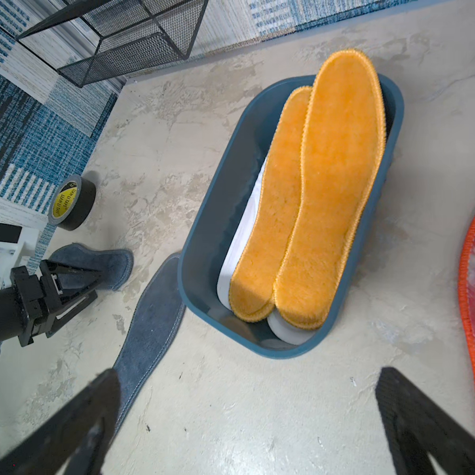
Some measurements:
What are the camera-frame x, y, z coordinates of the orange-yellow insole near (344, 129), in inches? The axes are x right, y down, z forward. 3.5, -3.6, 9.8
